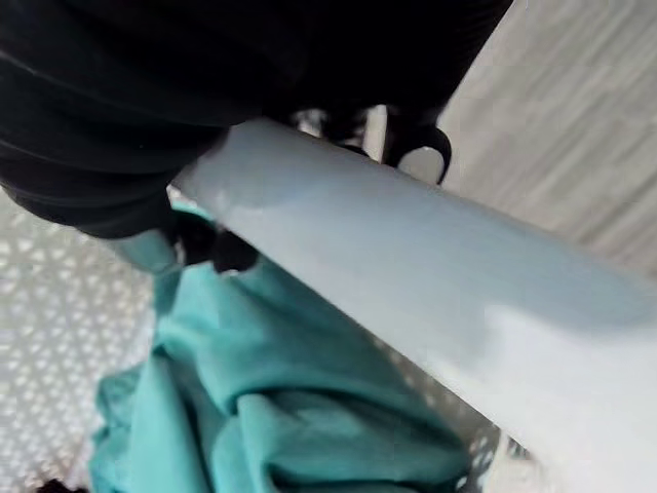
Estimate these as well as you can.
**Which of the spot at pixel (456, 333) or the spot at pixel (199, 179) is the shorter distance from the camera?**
the spot at pixel (456, 333)

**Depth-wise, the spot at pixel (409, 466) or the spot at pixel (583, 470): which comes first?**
the spot at pixel (583, 470)

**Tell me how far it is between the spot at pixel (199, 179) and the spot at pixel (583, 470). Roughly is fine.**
around 0.09 m

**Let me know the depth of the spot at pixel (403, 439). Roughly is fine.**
around 0.12 m

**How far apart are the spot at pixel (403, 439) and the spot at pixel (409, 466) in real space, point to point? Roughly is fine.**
around 0.01 m

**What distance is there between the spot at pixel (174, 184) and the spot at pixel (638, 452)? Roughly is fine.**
around 0.10 m

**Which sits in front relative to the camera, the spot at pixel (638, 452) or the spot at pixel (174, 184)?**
the spot at pixel (638, 452)

